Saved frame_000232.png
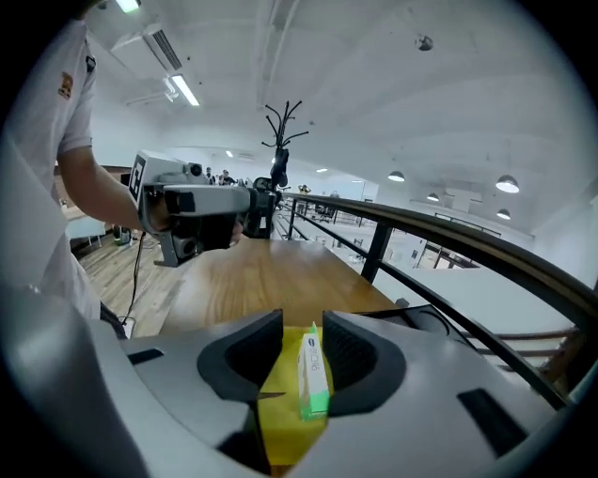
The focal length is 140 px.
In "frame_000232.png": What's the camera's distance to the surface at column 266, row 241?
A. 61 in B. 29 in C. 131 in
B. 29 in

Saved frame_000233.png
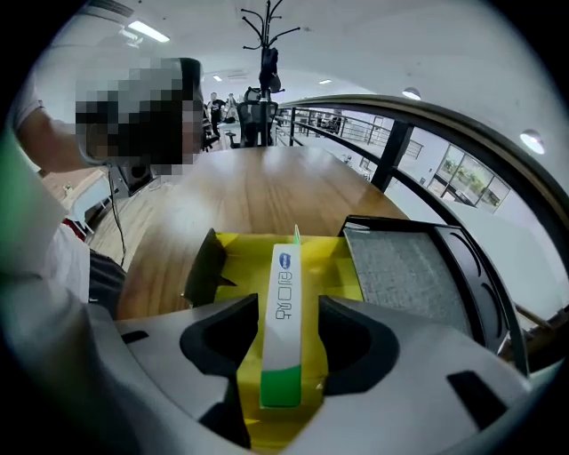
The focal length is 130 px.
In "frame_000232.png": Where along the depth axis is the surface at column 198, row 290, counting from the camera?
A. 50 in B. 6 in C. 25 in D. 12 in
D. 12 in

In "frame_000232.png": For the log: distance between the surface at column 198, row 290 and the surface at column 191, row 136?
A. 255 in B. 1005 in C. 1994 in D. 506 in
A. 255 in

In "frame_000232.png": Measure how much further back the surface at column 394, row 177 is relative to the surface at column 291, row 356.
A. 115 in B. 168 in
B. 168 in

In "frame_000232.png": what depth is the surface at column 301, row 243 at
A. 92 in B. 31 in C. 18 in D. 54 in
B. 31 in

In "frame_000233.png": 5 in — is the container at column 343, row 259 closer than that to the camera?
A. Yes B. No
B. No

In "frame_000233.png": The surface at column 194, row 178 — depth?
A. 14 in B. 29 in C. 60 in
A. 14 in

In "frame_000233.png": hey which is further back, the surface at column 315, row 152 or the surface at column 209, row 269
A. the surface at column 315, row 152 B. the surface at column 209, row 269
A. the surface at column 315, row 152

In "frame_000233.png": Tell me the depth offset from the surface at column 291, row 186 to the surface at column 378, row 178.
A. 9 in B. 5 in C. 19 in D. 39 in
B. 5 in

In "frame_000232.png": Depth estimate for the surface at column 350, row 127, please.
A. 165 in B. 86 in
A. 165 in

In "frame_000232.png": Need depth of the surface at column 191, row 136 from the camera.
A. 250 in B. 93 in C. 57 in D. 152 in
D. 152 in

